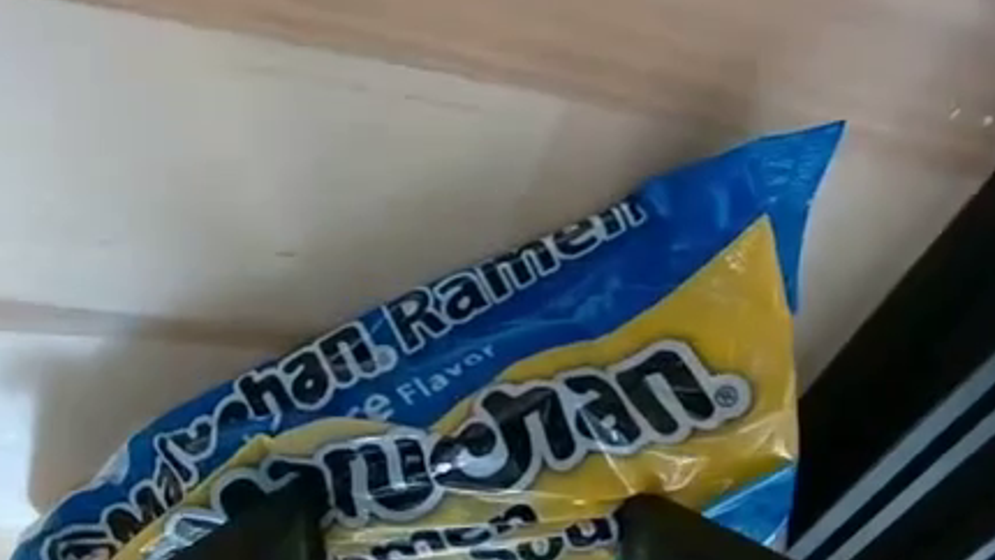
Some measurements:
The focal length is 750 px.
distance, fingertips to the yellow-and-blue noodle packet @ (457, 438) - 1.5 centimetres
